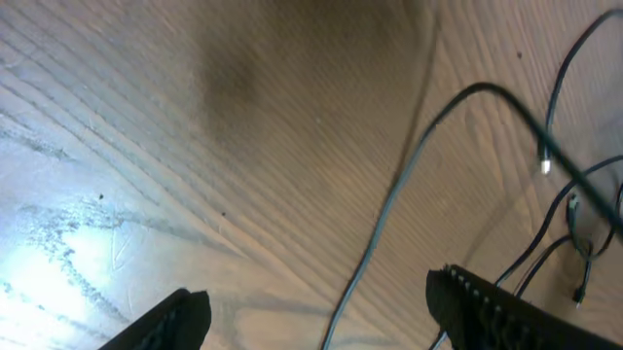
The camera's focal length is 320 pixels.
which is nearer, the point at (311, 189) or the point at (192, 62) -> the point at (192, 62)
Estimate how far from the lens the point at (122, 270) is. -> 18.2 centimeters
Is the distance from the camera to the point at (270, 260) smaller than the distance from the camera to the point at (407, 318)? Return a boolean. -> true
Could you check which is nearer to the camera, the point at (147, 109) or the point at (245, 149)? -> the point at (147, 109)
